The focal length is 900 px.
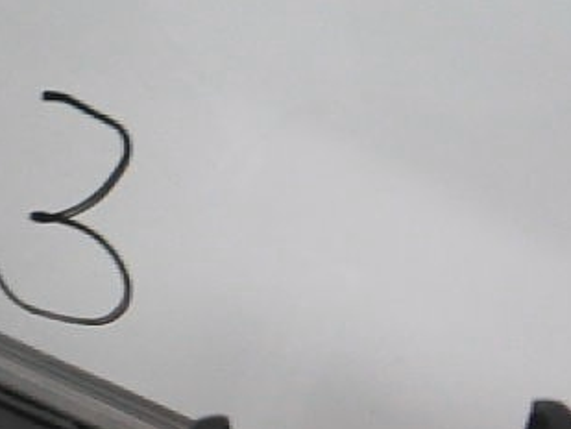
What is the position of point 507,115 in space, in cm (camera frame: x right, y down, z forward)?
(6.3, -2.8, 25.2)

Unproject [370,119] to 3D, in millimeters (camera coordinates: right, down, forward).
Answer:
(26, -29, 271)

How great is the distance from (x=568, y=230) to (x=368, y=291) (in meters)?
0.069

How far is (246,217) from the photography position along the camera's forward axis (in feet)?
0.992

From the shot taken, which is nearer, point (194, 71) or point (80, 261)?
point (194, 71)

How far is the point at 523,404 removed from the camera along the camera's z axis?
27.8 cm

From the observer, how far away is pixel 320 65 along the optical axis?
10.74 inches

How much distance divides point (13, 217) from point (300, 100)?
0.130 metres

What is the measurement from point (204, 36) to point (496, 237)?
110mm

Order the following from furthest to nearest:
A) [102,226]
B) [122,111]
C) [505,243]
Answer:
[102,226] → [122,111] → [505,243]

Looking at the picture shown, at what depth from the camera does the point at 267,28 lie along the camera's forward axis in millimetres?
277

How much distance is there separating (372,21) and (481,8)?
0.107 feet

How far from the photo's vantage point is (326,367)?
307mm

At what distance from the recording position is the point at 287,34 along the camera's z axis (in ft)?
0.901

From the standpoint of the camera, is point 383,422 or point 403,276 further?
point 383,422

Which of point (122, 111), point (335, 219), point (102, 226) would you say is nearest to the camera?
point (335, 219)

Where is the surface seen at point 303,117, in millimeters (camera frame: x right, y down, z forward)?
(6, -30, 281)

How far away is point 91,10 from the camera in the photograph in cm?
30.5

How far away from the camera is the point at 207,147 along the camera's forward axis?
0.300m

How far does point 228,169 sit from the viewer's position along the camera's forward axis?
0.983ft

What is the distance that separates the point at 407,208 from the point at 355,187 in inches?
0.69

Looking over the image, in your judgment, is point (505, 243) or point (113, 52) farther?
point (113, 52)

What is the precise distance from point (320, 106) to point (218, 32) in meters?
0.040
